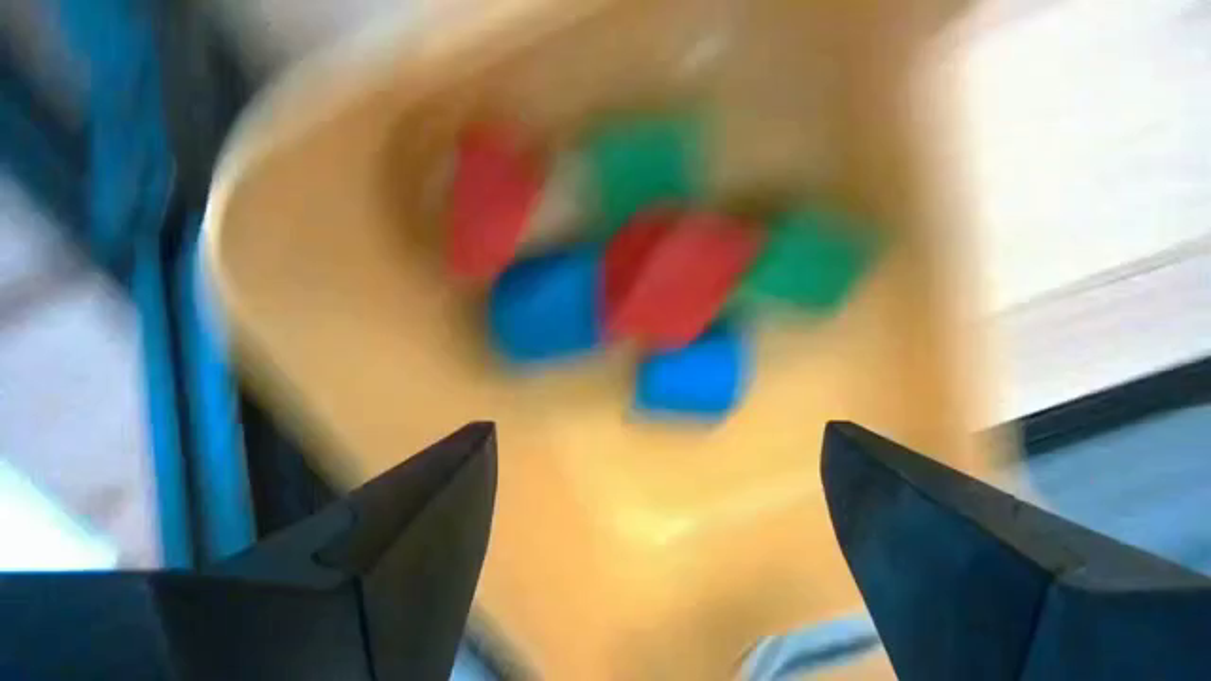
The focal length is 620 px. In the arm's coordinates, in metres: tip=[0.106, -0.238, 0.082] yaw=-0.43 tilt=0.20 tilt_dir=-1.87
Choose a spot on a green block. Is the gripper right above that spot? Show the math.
Green block: at (808, 267)
Spot straight below the gripper: (638, 274)
Offset right in the picture ≈ 0.047 m
Offset up in the picture ≈ 0.002 m
Picture right, in the arm's axes = (cos(yaw), sin(yaw)) = (cos(-0.43), sin(-0.43)) = (0.909, -0.417)
Picture up, in the arm's axes = (-sin(yaw), cos(yaw)) = (0.417, 0.909)
Move = offset right × picture right + offset up × picture up = 0.047 × (0.909, -0.417) + 0.002 × (0.417, 0.909) = (0.044, -0.018) m
Goal = tip + move = (0.106, -0.238) + (0.044, -0.018) = (0.150, -0.256) m
Length of the move = √(0.044² + (-0.018)²) = 0.048 m
Lined up (within 0.02 m)? 0.048 ≥ 0.02, so no
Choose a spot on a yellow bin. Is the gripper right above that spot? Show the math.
Yellow bin: at (653, 492)
Spot straight below the gripper: (638, 274)
Offset right in the picture ≈ 0.009 m
Offset up in the picture ≈ -0.105 m
Picture right, in the arm's axes = (cos(yaw), sin(yaw)) = (cos(-0.43), sin(-0.43)) = (0.909, -0.417)
Picture up, in the arm's axes = (-sin(yaw), cos(yaw)) = (0.417, 0.909)
Move = offset right × picture right + offset up × picture up = 0.009 × (0.909, -0.417) + (-0.105) × (0.417, 0.909) = (-0.036, -0.099) m
Goal = tip + move = (0.106, -0.238) + (-0.036, -0.099) = (0.070, -0.337) m
Length of the move = √((-0.036)² + (-0.099)²) = 0.105 m
Lined up (within 0.02 m)? 0.105 ≥ 0.02, so no
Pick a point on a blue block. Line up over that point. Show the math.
Blue block: at (544, 324)
Spot straight below the gripper: (638, 274)
Offset right in the picture ≈ -0.028 m
Offset up in the picture ≈ -0.017 m
Picture right, in the arm's axes = (cos(yaw), sin(yaw)) = (cos(-0.43), sin(-0.43)) = (0.909, -0.417)
Picture up, in the arm's axes = (-sin(yaw), cos(yaw)) = (0.417, 0.909)
Move = offset right × picture right + offset up × picture up = -0.028 × (0.909, -0.417) + (-0.017) × (0.417, 0.909) = (-0.033, -0.004) m
Goal = tip + move = (0.106, -0.238) + (-0.033, -0.004) = (0.073, -0.242) m
Length of the move = √((-0.033)² + (-0.004)²) = 0.033 m
Already lined up (within 0.02 m)? 0.033 ≥ 0.02, so no
